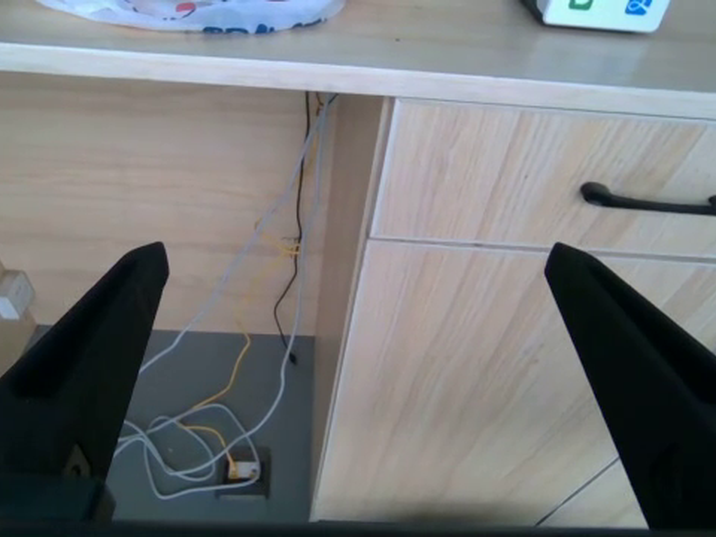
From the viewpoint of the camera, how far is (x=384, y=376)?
1.971ft

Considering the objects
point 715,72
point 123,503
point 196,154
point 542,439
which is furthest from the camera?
point 123,503

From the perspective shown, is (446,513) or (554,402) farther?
(446,513)

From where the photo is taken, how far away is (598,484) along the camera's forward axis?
847 mm

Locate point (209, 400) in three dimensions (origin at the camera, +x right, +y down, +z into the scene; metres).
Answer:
(-0.350, 0.315, 1.171)

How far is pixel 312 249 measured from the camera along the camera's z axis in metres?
1.098

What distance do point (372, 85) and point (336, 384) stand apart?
1.248ft

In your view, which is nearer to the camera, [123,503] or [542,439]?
[542,439]

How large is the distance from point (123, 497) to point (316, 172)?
0.785 metres

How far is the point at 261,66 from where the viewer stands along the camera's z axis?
328mm

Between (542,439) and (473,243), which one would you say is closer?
(473,243)

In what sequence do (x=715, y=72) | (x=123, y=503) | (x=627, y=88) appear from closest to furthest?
1. (x=627, y=88)
2. (x=715, y=72)
3. (x=123, y=503)

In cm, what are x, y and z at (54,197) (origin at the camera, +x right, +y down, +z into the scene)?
(-61.3, -14.2, 99.0)

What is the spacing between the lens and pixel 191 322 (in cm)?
127.4

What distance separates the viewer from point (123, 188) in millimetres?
981

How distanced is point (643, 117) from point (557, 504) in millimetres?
783

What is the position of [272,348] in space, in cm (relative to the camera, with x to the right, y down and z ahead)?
(-21.8, 20.8, 127.9)

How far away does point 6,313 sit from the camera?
1098mm

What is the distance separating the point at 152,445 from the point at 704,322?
40.68 inches

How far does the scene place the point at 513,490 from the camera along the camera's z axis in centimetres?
86.7

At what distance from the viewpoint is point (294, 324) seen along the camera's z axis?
1.280 meters

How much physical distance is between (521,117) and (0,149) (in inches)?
37.65

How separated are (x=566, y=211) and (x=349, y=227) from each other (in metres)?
0.206
